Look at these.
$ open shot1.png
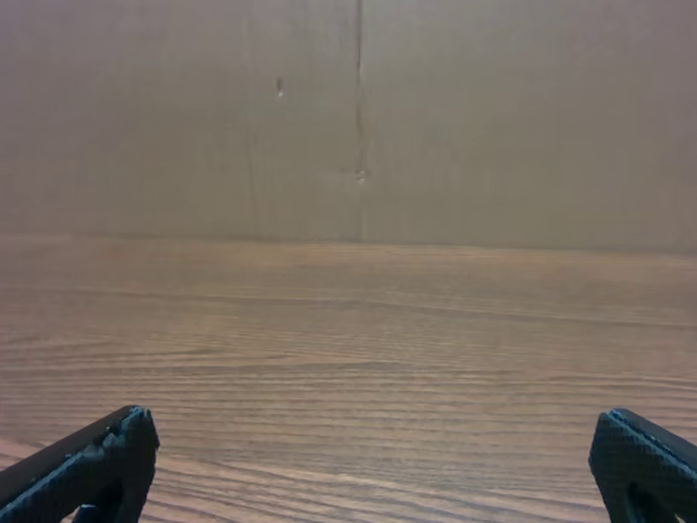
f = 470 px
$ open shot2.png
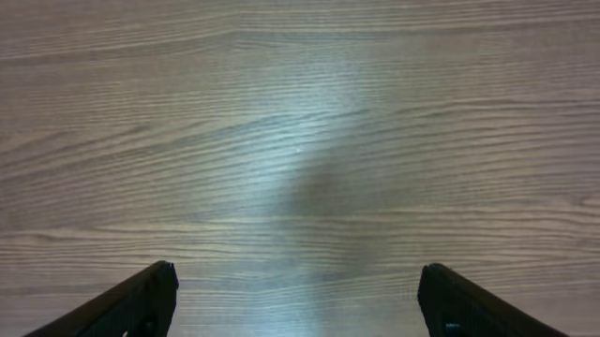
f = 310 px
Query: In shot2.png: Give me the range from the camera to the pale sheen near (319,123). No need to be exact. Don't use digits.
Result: three hundred fifty-nine millimetres
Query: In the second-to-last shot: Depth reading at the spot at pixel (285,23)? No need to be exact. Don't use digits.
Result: five hundred sixty-seven millimetres
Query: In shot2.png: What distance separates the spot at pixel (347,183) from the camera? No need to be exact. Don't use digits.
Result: three hundred sixty-one millimetres
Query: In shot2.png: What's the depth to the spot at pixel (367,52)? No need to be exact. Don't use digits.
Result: three hundred fifty-three millimetres
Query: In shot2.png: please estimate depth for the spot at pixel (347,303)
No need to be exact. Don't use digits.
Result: three hundred sixty-nine millimetres
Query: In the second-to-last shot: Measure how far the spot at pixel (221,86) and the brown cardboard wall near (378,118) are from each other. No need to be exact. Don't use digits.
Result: two hundred six millimetres
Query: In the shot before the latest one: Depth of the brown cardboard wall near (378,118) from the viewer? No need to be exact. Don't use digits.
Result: five hundred ninety millimetres
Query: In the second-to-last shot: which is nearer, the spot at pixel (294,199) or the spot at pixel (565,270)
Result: the spot at pixel (565,270)
